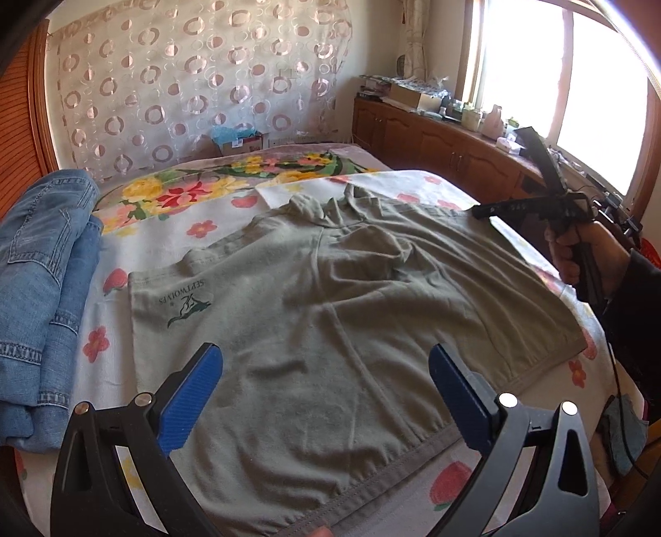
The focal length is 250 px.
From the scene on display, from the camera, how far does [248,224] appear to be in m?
0.263

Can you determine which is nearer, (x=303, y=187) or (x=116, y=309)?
(x=116, y=309)

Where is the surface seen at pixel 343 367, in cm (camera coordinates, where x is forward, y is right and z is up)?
(15.9, 1.3, -5.8)

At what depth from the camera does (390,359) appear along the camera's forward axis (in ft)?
0.530

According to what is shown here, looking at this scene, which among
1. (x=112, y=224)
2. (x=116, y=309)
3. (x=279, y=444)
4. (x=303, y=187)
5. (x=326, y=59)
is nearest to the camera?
(x=279, y=444)

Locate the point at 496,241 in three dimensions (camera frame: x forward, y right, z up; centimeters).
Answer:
(27.0, 22.1, 4.8)

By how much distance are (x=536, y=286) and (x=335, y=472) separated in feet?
0.866

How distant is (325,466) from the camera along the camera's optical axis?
0.370 feet

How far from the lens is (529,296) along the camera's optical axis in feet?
0.675

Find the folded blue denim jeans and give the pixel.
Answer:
(41, 289)

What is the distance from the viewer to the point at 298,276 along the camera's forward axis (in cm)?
21.4

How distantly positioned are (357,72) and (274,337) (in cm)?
223.8

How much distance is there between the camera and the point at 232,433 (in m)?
0.123

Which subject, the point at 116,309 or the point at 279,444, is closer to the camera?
the point at 279,444

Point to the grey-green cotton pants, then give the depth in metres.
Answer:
[331, 331], 0.175 metres

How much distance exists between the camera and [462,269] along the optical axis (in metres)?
0.229

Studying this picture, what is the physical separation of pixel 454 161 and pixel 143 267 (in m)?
1.534

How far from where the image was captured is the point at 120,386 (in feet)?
0.427

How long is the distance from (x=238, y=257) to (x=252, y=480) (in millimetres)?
183
